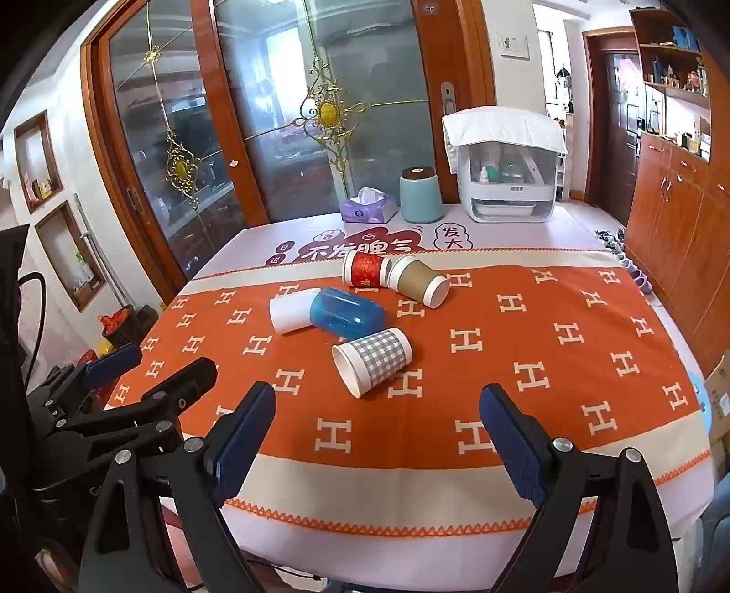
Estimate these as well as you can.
- If the camera moved only as far as the teal jar is away, would it still fall short of the white cup at (366, 361)? Answer in JSON.
- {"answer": "no"}
- Applying a synthetic depth-of-field filter focused right near the lens, which would lose more detail, the white cup at (366, 361) or the teal jar? Answer in JSON.
- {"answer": "the teal jar"}
